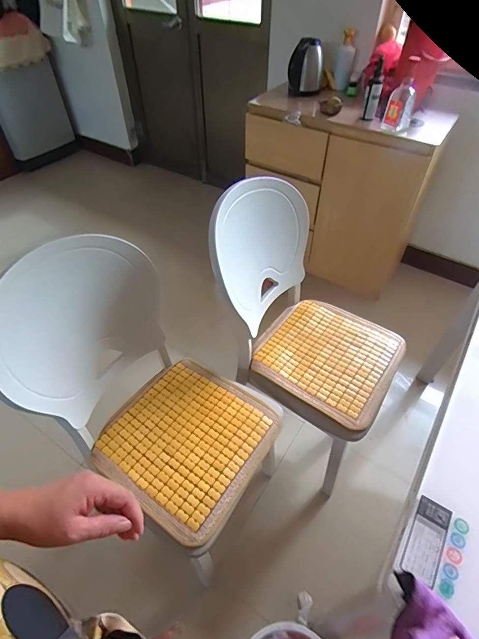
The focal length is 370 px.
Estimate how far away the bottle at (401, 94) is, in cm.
139.2
